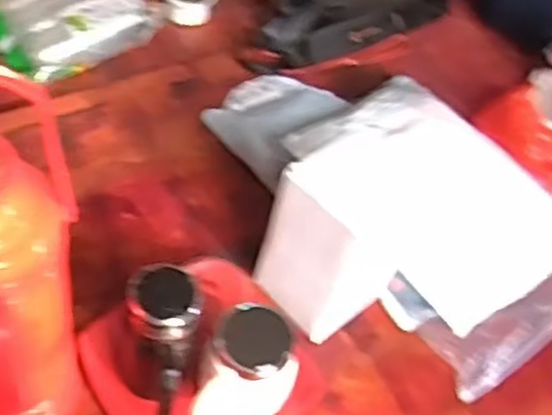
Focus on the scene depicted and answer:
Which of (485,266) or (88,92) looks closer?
(485,266)

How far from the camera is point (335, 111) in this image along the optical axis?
102.2 centimetres

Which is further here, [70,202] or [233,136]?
[233,136]

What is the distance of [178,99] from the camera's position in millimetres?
1031

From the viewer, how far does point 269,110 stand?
3.413 feet

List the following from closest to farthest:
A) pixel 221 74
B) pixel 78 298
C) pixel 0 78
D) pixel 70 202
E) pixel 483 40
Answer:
1. pixel 0 78
2. pixel 70 202
3. pixel 78 298
4. pixel 221 74
5. pixel 483 40

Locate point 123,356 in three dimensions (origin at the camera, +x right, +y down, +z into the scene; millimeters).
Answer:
(-157, 153, 750)

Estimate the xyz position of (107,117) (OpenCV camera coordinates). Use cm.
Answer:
(-22.5, -12.0, 98.5)

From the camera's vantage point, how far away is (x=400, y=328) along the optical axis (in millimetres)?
862

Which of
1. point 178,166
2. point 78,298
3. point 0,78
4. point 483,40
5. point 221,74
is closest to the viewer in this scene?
point 0,78

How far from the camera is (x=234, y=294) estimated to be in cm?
77.1

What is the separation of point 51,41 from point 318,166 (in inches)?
19.81

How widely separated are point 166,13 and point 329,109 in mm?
302

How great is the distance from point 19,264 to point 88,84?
544 millimetres

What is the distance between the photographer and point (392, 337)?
0.853 m

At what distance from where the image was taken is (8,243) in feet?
1.664

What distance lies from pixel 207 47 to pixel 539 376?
65.3 cm

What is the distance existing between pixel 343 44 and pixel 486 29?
22.6cm

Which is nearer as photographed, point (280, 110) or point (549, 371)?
point (549, 371)

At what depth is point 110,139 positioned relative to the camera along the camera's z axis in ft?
3.161

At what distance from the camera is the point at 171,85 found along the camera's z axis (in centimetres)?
104.5

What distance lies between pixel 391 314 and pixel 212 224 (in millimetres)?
234

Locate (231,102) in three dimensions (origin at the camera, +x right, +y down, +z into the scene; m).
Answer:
(-0.063, -0.144, 1.039)
